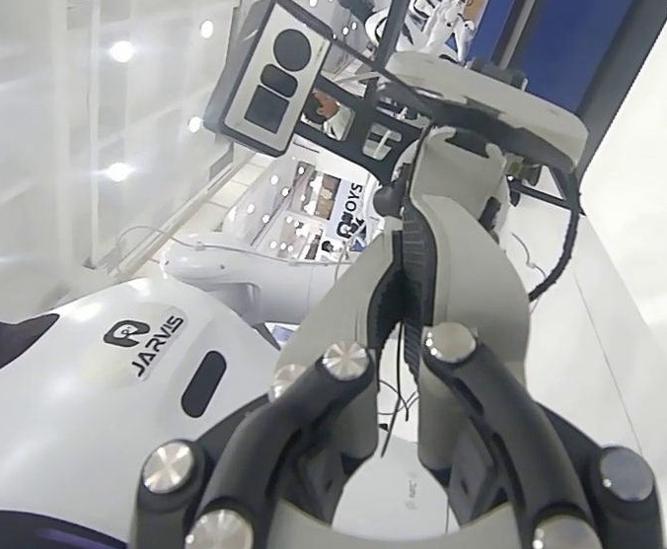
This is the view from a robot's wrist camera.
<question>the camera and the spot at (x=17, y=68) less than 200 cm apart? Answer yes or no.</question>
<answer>No</answer>
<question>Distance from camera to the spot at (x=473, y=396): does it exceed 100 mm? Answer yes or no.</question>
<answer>No</answer>
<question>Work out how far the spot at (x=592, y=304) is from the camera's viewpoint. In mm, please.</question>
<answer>1740 mm</answer>
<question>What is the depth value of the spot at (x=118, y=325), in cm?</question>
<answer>43.2 cm</answer>
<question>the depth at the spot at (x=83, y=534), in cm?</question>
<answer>34.5 cm</answer>
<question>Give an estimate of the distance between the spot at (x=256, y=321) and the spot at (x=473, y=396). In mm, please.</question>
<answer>602 mm</answer>
